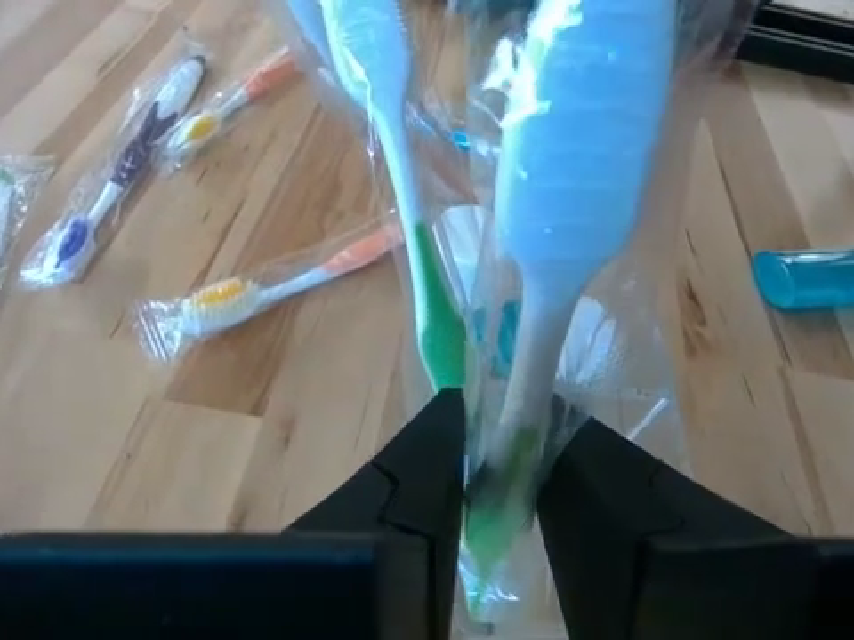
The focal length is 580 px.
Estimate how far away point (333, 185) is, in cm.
29.8
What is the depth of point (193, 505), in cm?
19.5
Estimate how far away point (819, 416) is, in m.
0.257
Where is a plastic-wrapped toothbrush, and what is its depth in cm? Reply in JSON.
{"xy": [182, 320], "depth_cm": 23.0}
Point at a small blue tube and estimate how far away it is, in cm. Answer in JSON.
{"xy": [838, 278], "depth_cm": 29.0}
